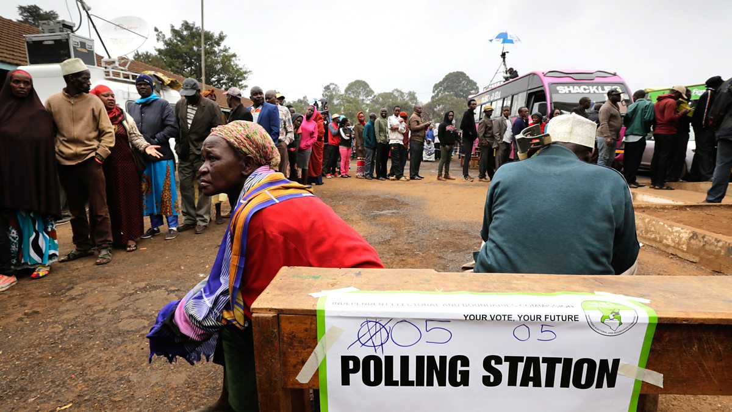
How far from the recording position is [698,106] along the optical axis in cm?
750

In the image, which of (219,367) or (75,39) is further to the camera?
(75,39)

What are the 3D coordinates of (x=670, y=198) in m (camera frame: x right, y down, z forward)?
(5.05, -0.13, 6.97)

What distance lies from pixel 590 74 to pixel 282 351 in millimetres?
12122

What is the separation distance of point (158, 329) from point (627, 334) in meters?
1.66

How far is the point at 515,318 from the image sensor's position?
1070 millimetres

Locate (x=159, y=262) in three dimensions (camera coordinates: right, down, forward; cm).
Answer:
(-212, 58, 431)

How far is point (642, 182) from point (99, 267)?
1010cm

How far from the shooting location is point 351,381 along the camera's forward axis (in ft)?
3.69

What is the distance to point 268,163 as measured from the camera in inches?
79.6

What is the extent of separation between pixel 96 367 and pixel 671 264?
505 cm

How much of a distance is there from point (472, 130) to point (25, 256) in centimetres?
959

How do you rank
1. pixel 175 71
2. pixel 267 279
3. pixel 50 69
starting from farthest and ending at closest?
pixel 175 71 → pixel 50 69 → pixel 267 279

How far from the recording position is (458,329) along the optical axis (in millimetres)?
1079

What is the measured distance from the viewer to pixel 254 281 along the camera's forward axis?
1.57 m

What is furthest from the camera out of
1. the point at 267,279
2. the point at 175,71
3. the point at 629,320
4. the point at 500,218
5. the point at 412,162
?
the point at 175,71

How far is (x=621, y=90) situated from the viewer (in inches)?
408

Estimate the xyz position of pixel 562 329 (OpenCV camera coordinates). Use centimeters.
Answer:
(50, 32, 107)

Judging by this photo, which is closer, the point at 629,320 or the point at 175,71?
the point at 629,320

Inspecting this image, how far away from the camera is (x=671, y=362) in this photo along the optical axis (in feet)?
3.53

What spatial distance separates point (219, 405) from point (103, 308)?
183cm

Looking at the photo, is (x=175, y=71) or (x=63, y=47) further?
(x=175, y=71)

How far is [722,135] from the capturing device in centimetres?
574
